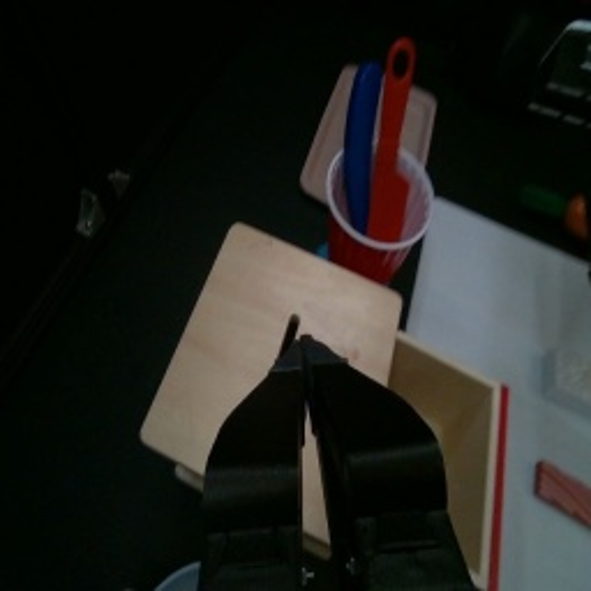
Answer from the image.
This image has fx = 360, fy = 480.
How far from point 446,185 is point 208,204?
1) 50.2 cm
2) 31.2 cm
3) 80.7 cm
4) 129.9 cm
2) 31.2 cm
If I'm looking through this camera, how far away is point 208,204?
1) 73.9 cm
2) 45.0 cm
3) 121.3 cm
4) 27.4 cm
2) 45.0 cm
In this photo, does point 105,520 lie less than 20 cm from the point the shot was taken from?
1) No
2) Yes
1) No
